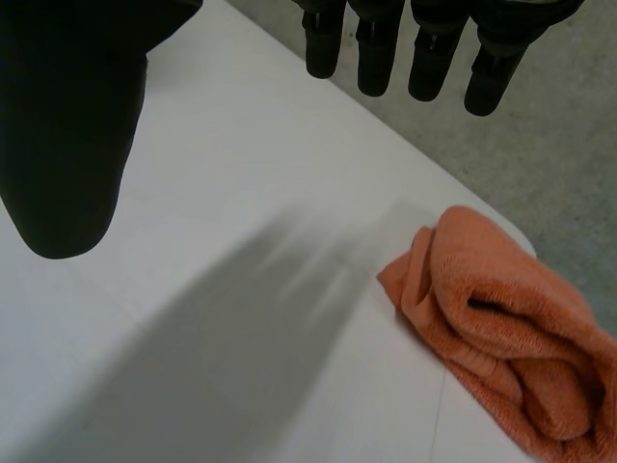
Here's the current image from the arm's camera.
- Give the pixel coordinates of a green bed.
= not in this picture
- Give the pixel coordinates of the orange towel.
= <500, 328>
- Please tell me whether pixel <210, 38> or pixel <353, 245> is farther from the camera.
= pixel <210, 38>
